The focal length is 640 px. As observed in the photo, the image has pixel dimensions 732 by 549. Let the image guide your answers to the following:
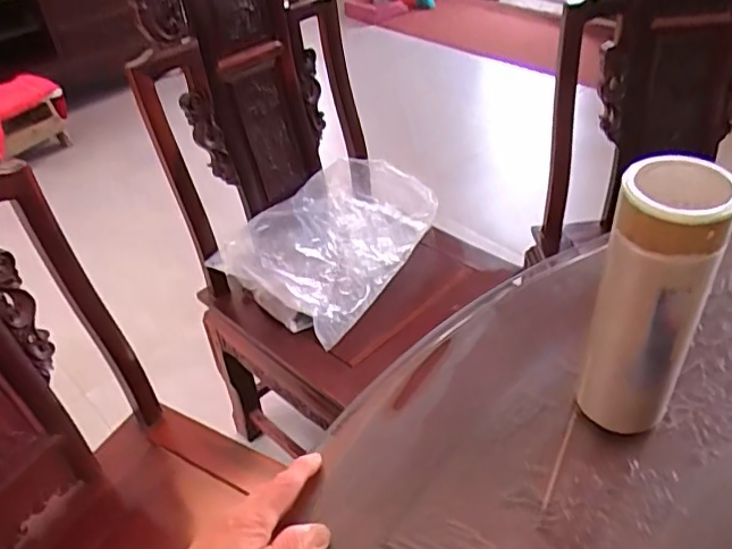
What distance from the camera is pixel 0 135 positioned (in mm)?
2407

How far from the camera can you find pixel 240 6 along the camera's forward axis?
3.494ft

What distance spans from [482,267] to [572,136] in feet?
1.015

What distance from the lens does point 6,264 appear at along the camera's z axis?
76.7 centimetres

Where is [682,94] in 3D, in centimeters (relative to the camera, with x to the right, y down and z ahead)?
(59.5, -33.8, 122.6)

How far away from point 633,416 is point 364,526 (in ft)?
0.757

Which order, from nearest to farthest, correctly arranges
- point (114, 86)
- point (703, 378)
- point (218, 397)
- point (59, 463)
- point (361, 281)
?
point (703, 378) < point (59, 463) < point (361, 281) < point (218, 397) < point (114, 86)

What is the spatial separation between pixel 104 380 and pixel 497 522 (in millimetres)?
1338

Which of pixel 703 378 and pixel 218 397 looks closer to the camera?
pixel 703 378

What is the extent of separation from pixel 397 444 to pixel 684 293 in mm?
248

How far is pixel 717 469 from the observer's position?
517mm

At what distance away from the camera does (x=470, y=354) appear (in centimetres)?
61.3

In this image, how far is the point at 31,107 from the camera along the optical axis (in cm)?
243.5

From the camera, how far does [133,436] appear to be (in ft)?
3.181

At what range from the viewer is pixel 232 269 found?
112.2 centimetres

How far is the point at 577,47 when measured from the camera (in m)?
1.183

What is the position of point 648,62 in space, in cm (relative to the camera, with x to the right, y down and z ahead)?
(52.3, -39.3, 120.7)

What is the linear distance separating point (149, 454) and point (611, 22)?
108.1cm

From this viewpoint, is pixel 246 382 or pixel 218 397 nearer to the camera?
pixel 246 382

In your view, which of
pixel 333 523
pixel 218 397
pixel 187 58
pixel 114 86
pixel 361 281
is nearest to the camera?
pixel 333 523

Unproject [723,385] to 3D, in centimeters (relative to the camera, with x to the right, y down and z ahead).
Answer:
(31.3, 9.7, 57.3)

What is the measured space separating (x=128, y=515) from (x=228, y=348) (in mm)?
393

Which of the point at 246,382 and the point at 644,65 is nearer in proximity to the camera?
the point at 644,65
